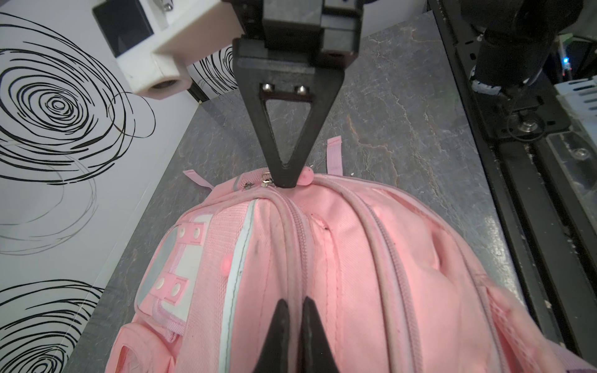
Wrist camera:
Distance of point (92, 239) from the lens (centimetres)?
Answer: 49.4 centimetres.
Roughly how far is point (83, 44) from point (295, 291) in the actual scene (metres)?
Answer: 0.765 metres.
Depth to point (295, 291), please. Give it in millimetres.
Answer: 91 millimetres.
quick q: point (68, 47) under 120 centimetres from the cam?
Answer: Yes.
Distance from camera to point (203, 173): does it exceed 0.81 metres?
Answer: No.
